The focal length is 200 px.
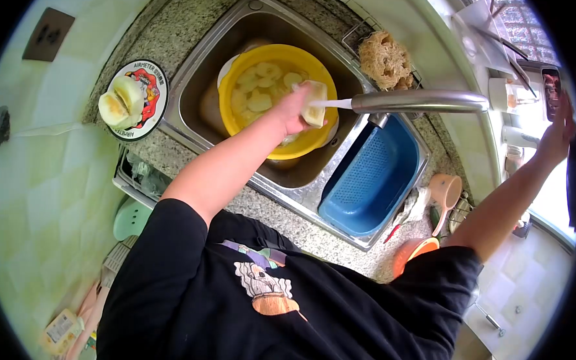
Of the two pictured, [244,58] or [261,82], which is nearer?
[244,58]

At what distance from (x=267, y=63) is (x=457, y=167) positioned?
2.698 ft

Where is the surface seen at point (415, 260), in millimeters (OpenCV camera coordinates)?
(228, 141, 279)

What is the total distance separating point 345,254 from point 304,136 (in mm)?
388

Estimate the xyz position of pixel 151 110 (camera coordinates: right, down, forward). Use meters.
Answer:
(-0.304, -0.157, 0.349)

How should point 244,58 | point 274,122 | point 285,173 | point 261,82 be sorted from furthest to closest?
point 285,173, point 261,82, point 244,58, point 274,122

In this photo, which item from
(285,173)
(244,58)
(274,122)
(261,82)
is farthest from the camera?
(285,173)

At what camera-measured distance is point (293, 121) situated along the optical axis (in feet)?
1.172

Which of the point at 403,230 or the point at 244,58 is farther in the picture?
the point at 403,230

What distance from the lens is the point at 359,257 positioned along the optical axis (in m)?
0.610

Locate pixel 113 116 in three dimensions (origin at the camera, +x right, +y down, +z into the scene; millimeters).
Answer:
(-363, -136, 281)

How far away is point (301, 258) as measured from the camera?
269mm

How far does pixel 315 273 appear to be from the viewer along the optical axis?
244mm

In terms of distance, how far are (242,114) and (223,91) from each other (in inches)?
3.59

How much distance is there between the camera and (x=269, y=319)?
0.529ft

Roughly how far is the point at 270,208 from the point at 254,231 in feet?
0.338

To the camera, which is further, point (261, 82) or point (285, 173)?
point (285, 173)

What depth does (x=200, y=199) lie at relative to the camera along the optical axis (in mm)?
254

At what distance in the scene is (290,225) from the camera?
0.514 m

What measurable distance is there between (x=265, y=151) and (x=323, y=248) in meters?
0.370

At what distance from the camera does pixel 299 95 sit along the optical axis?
0.343 metres

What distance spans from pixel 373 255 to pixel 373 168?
0.306 meters

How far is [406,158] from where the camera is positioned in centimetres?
58.7
